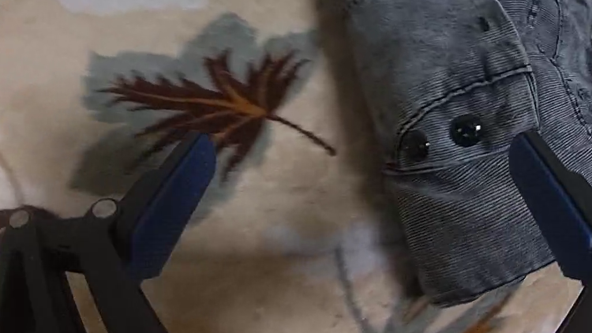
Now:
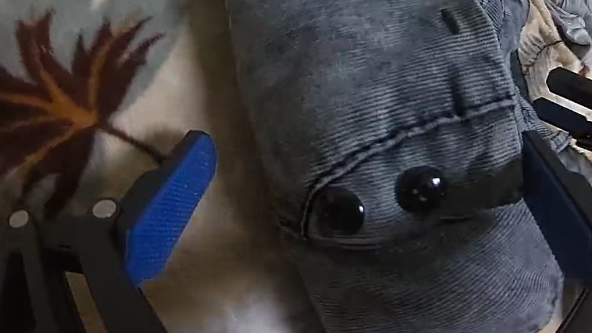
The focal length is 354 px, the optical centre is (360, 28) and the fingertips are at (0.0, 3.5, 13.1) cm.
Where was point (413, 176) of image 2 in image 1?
[460, 121]
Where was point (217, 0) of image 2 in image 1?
[342, 33]
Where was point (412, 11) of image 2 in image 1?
[462, 21]
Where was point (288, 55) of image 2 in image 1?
[385, 58]
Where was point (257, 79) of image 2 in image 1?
[369, 77]
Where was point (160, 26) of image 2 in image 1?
[305, 54]
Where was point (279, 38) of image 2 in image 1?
[379, 49]
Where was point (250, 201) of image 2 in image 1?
[367, 160]
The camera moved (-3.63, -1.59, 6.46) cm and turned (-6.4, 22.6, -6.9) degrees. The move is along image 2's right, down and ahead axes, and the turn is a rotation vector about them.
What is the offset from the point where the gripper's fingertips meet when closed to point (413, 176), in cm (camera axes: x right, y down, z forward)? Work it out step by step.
Match in image 1: (460, 121)
Lens distortion: small
With the camera's turn undone = (460, 121) rotated by (6.4, -22.6, 6.9) degrees = (308, 80)
Parallax in x = 308 − 413 = -105 px
Pixels from centre = 308 − 360 = -52 px
Depth = (focal length × move right − pixels from centre × move ahead) / parallax = (354 × (-3.63) − (-52) × 6.46) / (-105) = (-1285.02 − (-335.92)) / (-105) = -949.1 / (-105) = 9.0 cm
Right of the camera ≈ 1.5 cm
Down from the camera ≈ 4.1 cm
From the fingertips = (right, down, depth) − fingertips = (1.5, 4.1, 9.0) − (0.0, 3.5, 13.1) = (1.5, 0.6, -4.1) cm
Between the fingers? maybe
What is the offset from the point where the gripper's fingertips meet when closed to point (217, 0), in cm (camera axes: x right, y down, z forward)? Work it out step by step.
Match in image 1: (342, 33)
Lens distortion: too large to triangulate
Depth by eye ≈ 15.8 cm
Right of the camera ≈ -6.8 cm
Down from the camera ≈ -1.3 cm
From the fingertips = (right, down, depth) − fingertips = (-6.8, -1.3, 15.8) − (0.0, 3.5, 13.1) = (-6.8, -4.8, 2.7) cm
Between the fingers? no
